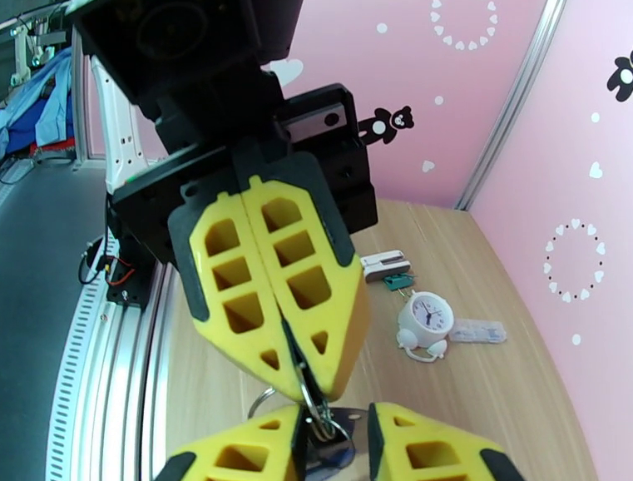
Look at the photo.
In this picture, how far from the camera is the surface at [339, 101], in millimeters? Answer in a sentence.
It's 131 mm away.
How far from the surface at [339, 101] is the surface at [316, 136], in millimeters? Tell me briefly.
roughly 17 mm
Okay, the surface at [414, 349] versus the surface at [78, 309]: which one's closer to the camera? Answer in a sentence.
The closer one is the surface at [78, 309].
